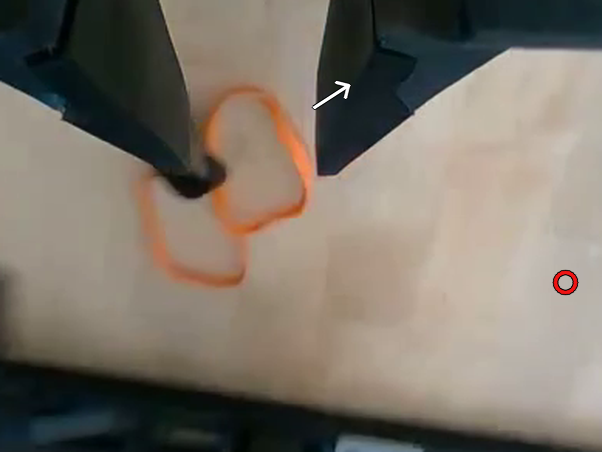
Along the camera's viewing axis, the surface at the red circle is 9.4 in out.
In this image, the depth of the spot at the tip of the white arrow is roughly 2.7 in.
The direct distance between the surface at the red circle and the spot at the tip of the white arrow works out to 8.4 in.
